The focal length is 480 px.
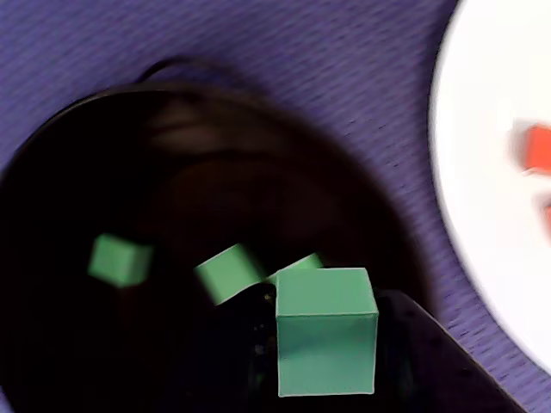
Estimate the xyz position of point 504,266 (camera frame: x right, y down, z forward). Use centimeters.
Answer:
(9.4, 3.0, 21.1)

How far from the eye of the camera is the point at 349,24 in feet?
0.763

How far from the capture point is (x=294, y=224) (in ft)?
0.763

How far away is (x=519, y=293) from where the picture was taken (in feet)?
0.688

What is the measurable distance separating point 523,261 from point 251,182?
14.2cm

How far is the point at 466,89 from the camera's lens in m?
0.217

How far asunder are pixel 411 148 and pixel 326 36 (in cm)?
7.3

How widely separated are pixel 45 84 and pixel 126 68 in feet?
0.228

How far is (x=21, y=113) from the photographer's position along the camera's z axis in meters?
0.260

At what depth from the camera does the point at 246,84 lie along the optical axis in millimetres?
238

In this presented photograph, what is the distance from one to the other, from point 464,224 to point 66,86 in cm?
24.7

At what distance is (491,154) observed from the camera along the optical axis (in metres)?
0.216

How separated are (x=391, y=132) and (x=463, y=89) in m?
0.043

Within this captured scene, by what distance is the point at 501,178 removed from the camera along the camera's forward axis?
215 millimetres

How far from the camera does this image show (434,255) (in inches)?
8.78

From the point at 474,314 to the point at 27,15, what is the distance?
14.13 inches

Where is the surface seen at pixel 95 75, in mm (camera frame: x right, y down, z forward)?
(-131, -78, 252)

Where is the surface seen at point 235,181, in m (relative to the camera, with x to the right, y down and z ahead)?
(-0.038, -0.011, 0.237)
